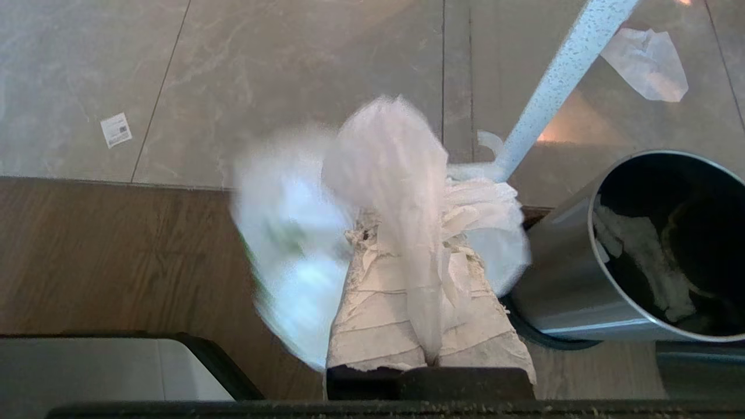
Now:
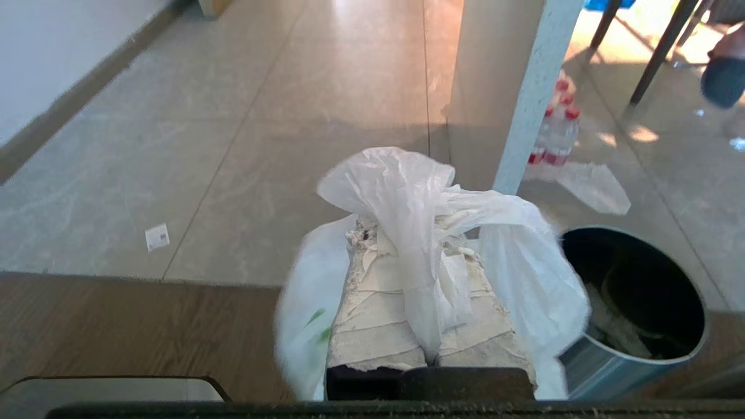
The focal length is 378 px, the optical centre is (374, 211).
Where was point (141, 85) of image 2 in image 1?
out of view
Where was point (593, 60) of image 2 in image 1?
out of view
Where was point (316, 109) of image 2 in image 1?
out of view
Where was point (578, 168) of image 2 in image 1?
[632, 37]
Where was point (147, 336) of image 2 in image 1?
[125, 248]
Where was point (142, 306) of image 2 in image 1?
[113, 214]
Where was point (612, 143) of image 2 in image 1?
[684, 1]
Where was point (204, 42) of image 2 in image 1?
out of view
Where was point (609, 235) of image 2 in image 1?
[682, 162]
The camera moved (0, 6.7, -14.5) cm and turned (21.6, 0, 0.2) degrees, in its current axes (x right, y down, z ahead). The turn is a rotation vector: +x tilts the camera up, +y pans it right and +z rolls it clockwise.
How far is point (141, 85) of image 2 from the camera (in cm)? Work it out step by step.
In image 1: out of view, so can't triangulate
Estimated depth ≈ 145.6 cm
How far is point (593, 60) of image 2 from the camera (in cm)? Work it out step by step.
In image 1: out of view, so can't triangulate
Estimated depth ≈ 157.2 cm
